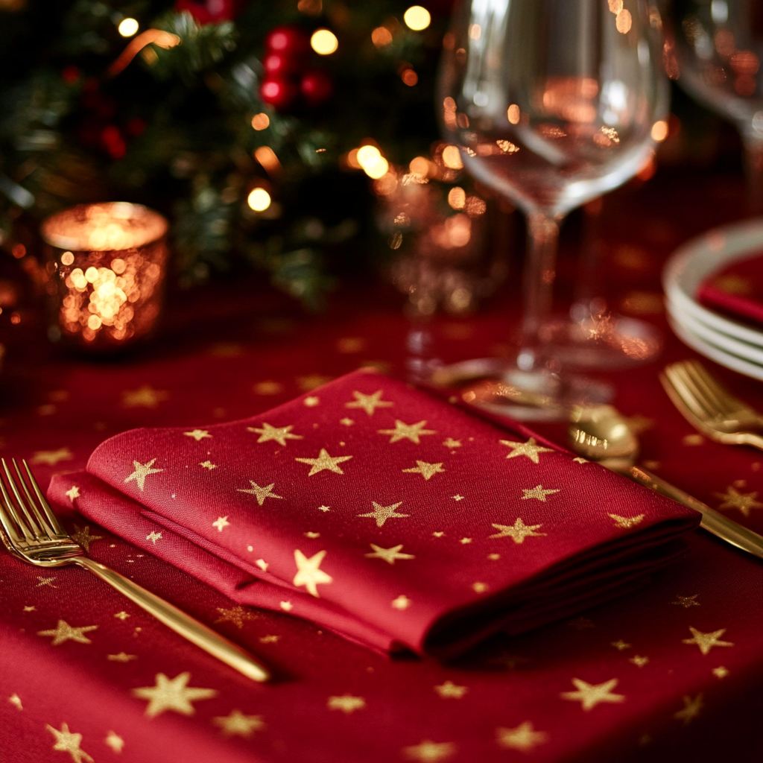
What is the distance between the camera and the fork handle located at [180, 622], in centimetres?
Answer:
53 cm
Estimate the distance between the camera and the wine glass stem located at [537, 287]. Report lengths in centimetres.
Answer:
80 cm
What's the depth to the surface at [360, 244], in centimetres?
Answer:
101 cm
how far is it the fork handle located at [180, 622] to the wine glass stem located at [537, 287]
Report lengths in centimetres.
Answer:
35 cm
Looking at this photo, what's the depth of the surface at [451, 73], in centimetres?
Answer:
77 cm
